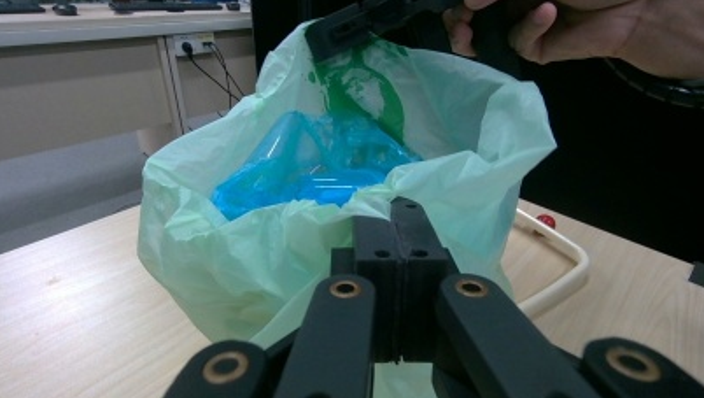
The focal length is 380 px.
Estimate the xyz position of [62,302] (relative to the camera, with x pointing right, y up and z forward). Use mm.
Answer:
(-267, -95, 348)

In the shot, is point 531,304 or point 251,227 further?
point 531,304

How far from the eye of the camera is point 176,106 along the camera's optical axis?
164.5cm

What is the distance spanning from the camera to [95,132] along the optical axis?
1.474 metres

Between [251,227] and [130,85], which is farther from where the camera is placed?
[130,85]

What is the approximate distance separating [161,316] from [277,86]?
9.47 inches

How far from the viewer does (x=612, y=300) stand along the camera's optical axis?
378mm

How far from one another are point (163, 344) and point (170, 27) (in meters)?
1.509

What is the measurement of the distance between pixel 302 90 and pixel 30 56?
58.81 inches

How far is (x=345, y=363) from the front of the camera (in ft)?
0.175

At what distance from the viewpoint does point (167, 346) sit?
0.312 meters

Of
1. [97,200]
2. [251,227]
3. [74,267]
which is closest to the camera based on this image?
[251,227]

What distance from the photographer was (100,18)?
1.341 metres

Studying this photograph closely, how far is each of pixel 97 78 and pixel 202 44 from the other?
0.424 metres

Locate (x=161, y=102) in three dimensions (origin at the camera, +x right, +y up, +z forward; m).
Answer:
(-0.808, 0.410, 1.615)

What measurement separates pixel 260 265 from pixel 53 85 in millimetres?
1619

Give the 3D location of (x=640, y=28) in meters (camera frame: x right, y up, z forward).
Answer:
(0.158, 0.093, 0.207)

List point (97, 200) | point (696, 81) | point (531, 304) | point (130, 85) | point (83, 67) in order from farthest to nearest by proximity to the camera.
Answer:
point (97, 200) → point (130, 85) → point (83, 67) → point (531, 304) → point (696, 81)

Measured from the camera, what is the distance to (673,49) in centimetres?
20.4

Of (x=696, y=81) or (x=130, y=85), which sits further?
(x=130, y=85)

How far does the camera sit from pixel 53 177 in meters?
1.853

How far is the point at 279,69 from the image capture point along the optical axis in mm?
234

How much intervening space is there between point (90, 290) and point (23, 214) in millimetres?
1650
